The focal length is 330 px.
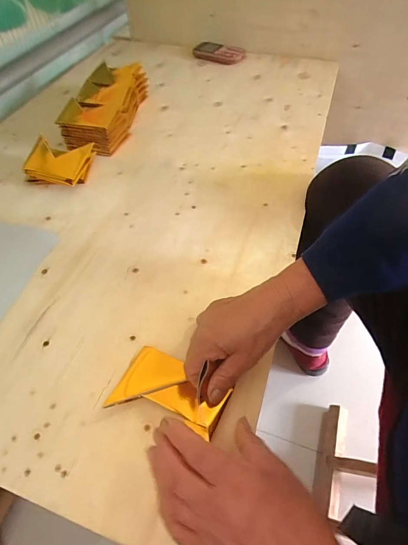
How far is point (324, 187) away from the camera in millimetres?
472

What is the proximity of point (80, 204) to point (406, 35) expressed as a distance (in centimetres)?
82.4

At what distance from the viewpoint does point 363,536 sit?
1.024ft

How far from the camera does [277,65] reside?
0.833m

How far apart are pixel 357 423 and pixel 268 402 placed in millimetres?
181

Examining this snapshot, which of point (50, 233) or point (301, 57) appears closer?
point (50, 233)

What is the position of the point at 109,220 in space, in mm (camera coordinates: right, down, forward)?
(-145, -79, 500)

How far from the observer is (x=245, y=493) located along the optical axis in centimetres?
22.0

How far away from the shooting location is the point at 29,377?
35.7 cm

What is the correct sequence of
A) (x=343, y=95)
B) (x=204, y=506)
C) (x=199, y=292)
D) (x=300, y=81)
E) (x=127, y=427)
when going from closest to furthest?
1. (x=204, y=506)
2. (x=127, y=427)
3. (x=199, y=292)
4. (x=300, y=81)
5. (x=343, y=95)

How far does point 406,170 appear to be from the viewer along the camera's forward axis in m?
0.277

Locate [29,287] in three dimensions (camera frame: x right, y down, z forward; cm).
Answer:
(-23.0, 2.0, 43.0)

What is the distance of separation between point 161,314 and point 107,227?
0.591 ft

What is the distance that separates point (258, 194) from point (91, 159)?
30.0cm

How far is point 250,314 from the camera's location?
289 mm

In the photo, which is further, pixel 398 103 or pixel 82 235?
pixel 398 103

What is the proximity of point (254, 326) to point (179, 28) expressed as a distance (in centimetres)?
105.8

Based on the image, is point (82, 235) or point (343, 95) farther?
point (343, 95)

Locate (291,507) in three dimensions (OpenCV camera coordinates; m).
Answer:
(0.059, 0.159, 0.221)

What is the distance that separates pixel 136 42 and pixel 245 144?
62.9 centimetres

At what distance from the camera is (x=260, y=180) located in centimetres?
53.3

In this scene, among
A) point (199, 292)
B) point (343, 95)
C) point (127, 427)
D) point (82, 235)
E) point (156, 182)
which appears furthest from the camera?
point (343, 95)

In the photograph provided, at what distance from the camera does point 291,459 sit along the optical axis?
0.661 m
